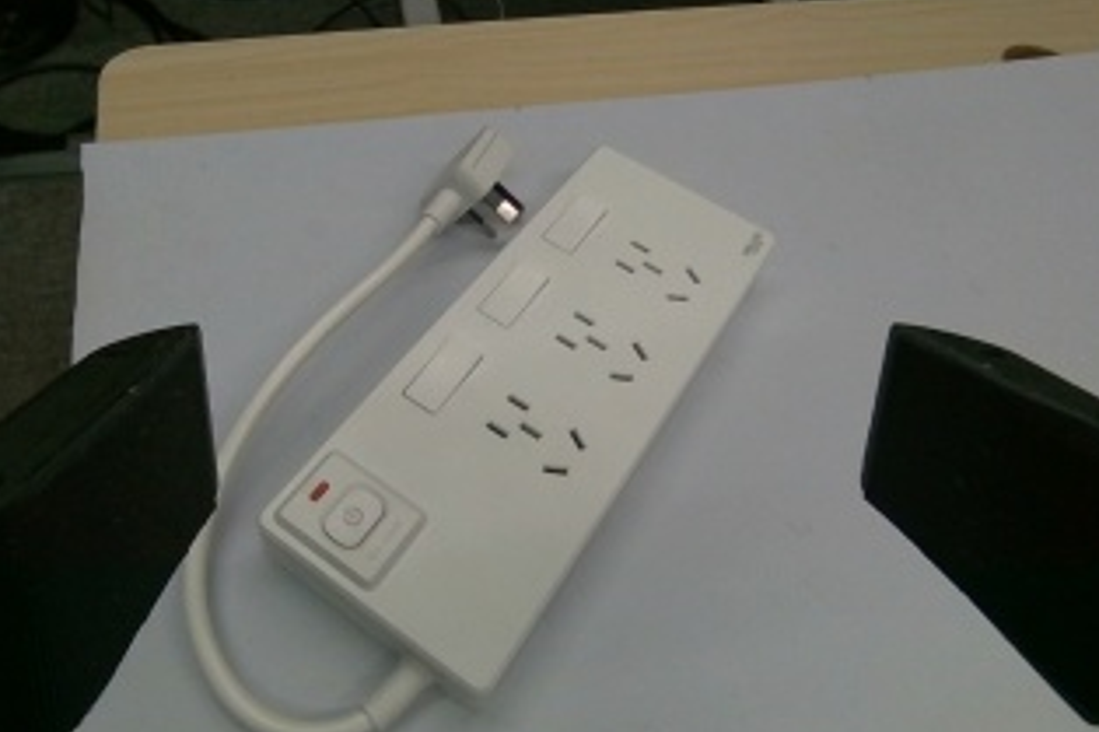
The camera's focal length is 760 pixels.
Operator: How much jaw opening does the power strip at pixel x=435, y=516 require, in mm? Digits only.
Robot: 82
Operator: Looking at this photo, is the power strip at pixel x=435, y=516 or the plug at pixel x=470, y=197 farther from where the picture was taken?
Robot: plug
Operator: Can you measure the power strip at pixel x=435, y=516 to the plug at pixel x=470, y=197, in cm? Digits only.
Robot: 13.2
